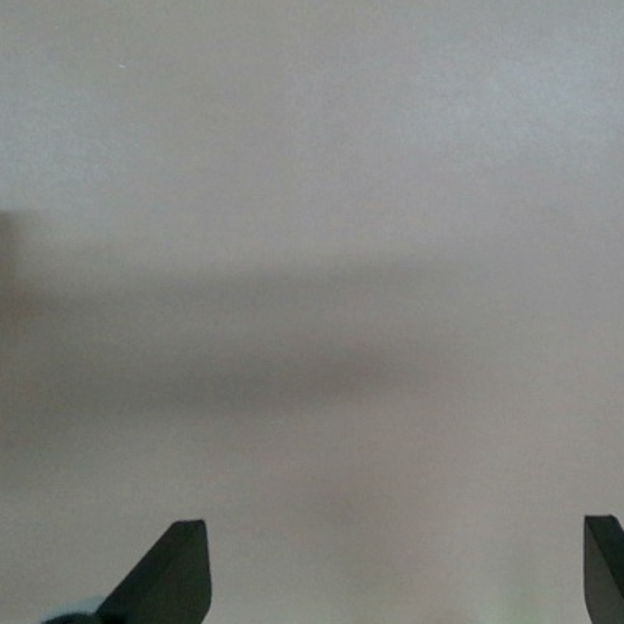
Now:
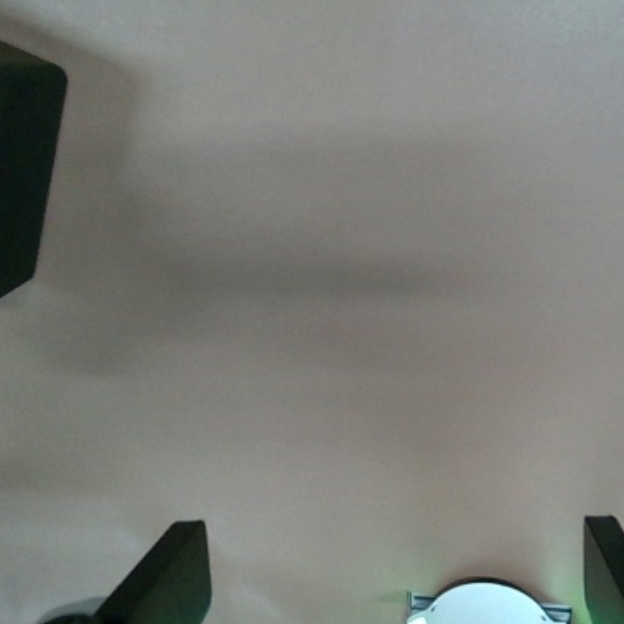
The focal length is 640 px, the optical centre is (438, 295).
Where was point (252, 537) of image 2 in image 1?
out of view
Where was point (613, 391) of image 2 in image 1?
[519, 453]
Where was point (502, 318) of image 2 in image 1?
[411, 394]
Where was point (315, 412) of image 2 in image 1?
[241, 502]
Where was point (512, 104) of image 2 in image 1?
[402, 204]
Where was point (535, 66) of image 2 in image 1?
[418, 171]
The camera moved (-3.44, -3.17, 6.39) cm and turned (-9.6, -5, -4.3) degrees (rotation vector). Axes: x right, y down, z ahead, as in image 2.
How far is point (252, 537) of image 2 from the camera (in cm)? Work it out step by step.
In image 1: out of view, so can't triangulate
Estimated depth ≈ 74.4 cm
